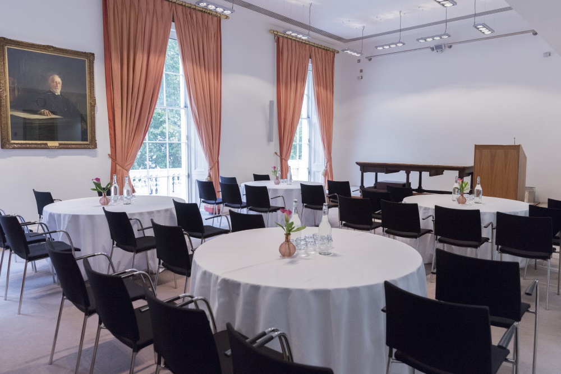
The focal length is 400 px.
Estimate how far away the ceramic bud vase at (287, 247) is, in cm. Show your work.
Endpoints: (287, 233), (287, 257)
Actual span ≈ 15.2 cm
Apparent span = 257 − 233 = 24 px
Distance = focal length × actual span / apparent span = 400 × 15.2 / 24 = 253.3 cm
